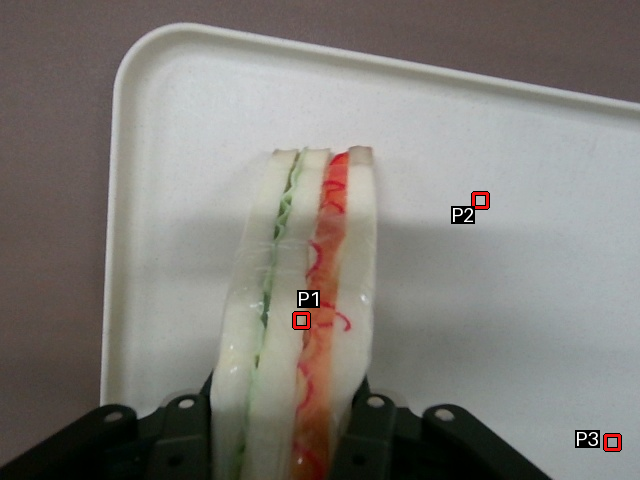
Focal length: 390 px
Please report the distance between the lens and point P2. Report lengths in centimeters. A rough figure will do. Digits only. 20
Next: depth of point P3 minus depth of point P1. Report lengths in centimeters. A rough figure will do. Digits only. 11
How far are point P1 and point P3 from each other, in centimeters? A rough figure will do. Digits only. 23
